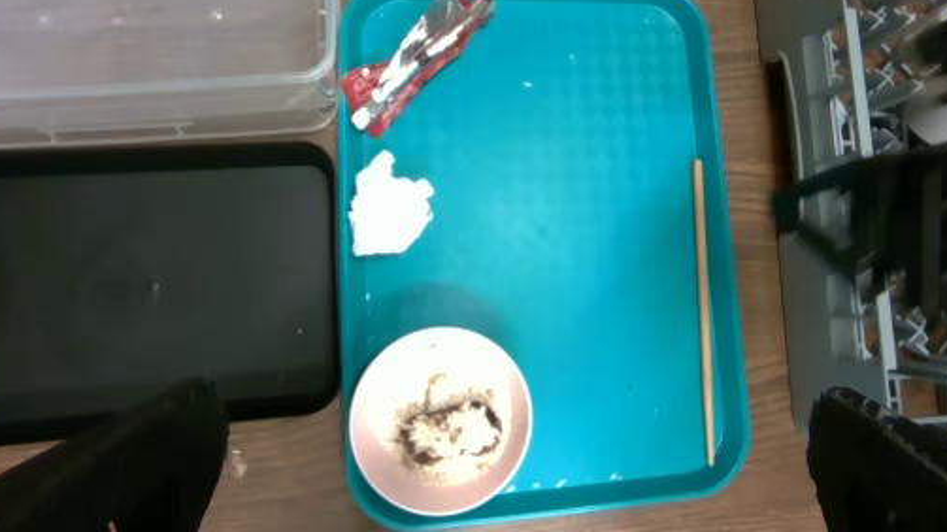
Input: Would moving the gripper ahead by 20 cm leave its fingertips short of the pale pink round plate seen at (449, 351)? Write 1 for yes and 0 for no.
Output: 1
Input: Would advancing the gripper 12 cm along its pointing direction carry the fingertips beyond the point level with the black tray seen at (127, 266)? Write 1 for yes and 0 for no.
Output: 0
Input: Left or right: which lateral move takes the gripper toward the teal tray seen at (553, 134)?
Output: right
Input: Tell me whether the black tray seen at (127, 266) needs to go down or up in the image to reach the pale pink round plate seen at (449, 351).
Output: down
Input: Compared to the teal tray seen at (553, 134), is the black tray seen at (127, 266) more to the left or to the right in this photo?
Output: left
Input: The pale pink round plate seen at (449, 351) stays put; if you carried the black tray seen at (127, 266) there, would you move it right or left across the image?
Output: right
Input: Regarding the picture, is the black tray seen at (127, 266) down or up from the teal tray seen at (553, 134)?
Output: down
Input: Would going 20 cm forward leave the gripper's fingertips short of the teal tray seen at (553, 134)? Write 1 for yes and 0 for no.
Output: 1
